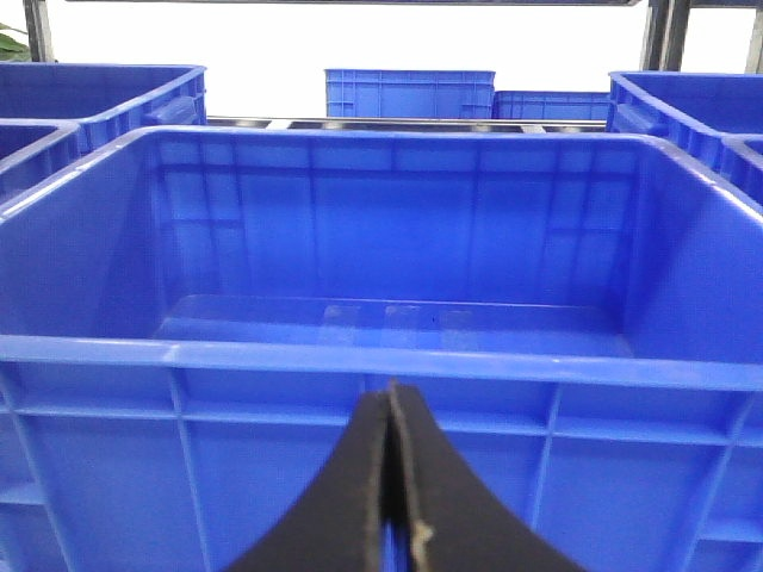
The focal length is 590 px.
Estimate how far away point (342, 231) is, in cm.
52.2
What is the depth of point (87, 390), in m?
0.221
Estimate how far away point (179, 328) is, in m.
0.515
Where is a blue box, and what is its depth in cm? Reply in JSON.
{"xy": [36, 148], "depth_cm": 43.9}
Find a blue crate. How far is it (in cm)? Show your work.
Location: (355, 92)
Edge pixels: (326, 92), (492, 95)
Span in pixels = √((492 − 326)² + (95 − 92)²) = 166 px
True span ≈ 42.4 cm
Depth = focal length × true span / span in pixels = 590 × 42.4 / 166 = 150.7 cm
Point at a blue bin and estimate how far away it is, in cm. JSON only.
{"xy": [78, 89], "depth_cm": 81.3}
